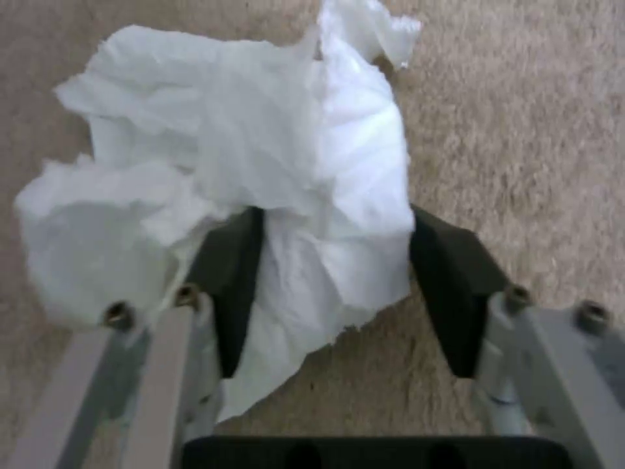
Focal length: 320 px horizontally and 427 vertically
The depth at point (83, 85) is 13.8cm.
A string stretched from point (189, 60) to point (178, 136) would measure 2.4cm.
Of point (253, 245) and point (498, 290), the one with the larger depth is point (253, 245).
Of the two, point (211, 295) and point (189, 60), the farther is point (189, 60).
